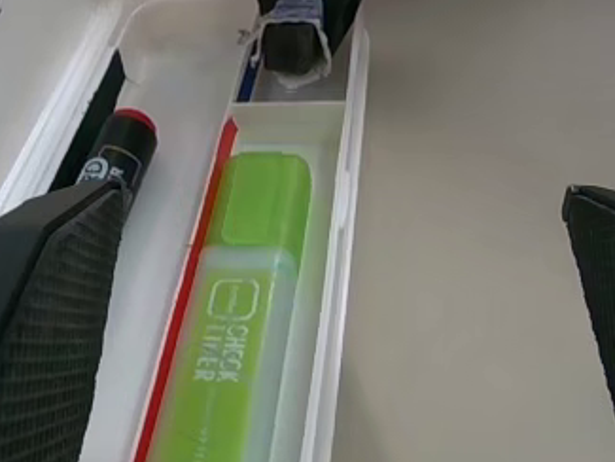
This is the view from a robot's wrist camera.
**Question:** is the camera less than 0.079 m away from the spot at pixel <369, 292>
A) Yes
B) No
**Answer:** B) No

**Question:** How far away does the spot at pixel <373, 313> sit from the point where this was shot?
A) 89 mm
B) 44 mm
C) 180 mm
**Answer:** C) 180 mm

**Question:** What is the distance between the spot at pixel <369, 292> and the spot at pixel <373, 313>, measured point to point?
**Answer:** 6 mm.

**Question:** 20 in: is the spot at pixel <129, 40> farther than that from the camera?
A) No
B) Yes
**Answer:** A) No

